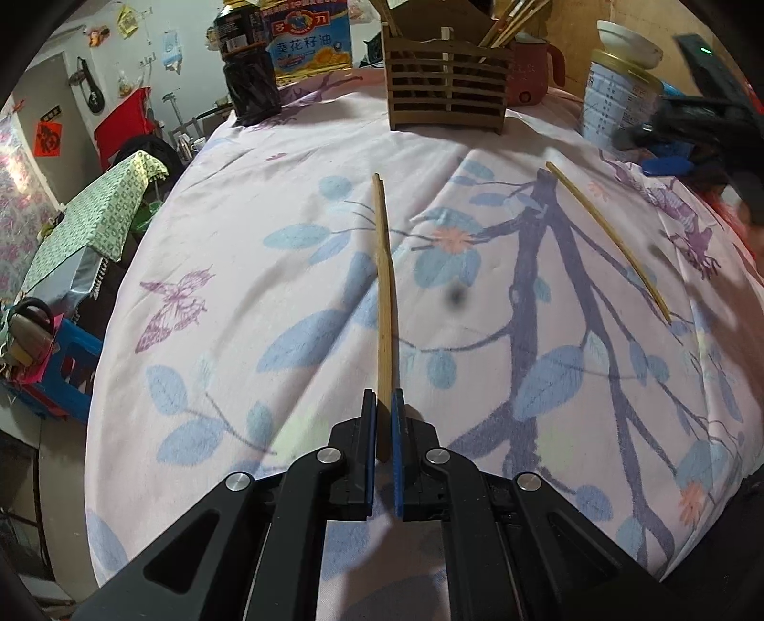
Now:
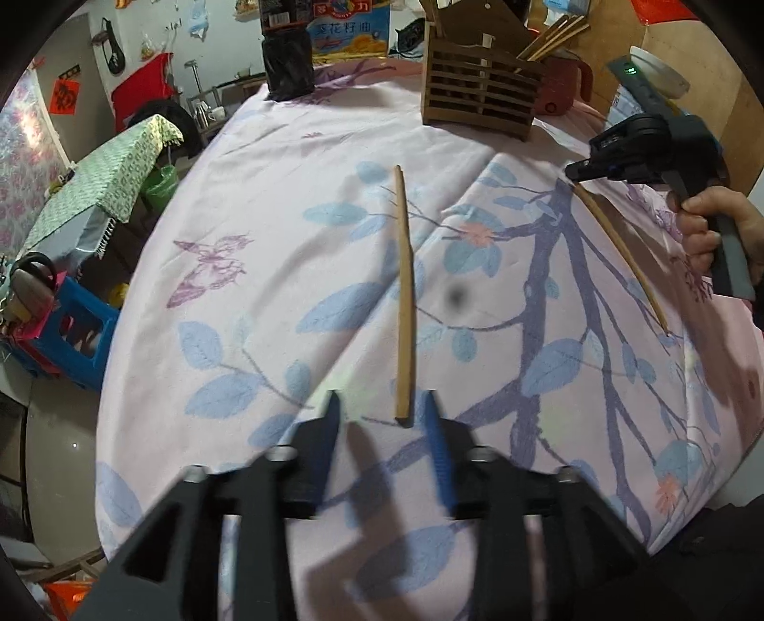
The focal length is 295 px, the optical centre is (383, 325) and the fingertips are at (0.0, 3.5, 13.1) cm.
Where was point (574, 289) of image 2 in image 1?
[568, 287]
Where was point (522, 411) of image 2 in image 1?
[515, 438]
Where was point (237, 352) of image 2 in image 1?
[200, 396]
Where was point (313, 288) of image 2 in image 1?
[273, 321]
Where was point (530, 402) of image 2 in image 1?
[525, 427]
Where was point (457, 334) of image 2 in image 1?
[433, 358]
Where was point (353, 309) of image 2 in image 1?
[314, 341]
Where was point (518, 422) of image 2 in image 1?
[512, 453]
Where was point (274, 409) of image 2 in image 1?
[238, 456]
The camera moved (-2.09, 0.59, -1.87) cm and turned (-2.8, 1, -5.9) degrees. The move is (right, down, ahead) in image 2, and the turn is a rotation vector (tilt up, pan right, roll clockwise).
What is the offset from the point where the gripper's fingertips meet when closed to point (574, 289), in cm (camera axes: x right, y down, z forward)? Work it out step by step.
Match in image 1: (568, 287)
Lens distortion: too large to triangulate
Depth ≈ 18.2 cm
Right of the camera ≈ 14.0 cm
Down from the camera ≈ -2.7 cm
From the fingertips = (right, down, depth) - fingertips = (14.0, -2.7, 18.2) - (0.0, 3.5, 13.1) = (14.0, -6.2, 5.1) cm
Is that point where the fingertips would close? no
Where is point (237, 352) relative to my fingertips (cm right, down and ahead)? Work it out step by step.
Match in image 1: (200, 396)
Lens distortion: too large to triangulate
Depth ≈ 15.0 cm
Right of the camera ≈ -8.2 cm
Down from the camera ≈ 1.5 cm
From the fingertips = (right, down, depth) - fingertips = (-8.2, 1.5, 15.0) - (0.0, 3.5, 13.1) = (-8.2, -2.0, 1.9) cm
Is that point where the fingertips would close? no
